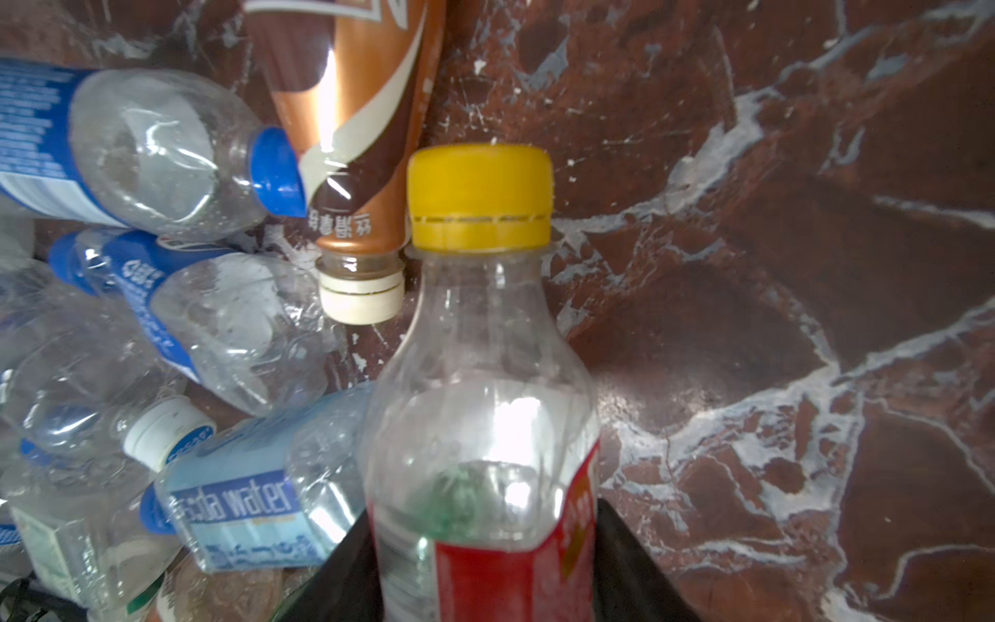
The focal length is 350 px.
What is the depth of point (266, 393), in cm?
13.4
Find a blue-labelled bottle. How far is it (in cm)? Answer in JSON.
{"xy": [129, 147], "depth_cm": 11.7}
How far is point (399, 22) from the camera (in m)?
0.092
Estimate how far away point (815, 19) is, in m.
0.099
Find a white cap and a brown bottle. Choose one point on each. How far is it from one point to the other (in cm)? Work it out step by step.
White cap: pixel (357, 303), depth ≈ 12.9 cm
Brown bottle: pixel (347, 55), depth ≈ 9.2 cm
Offset across the image ≈ 6.1 cm
Depth offset = 12.9 - 9.2 = 3.7 cm
Total distance = sqrt(offset across the image^2 + depth offset^2) = sqrt(6.1^2 + 3.7^2) = 7.1 cm
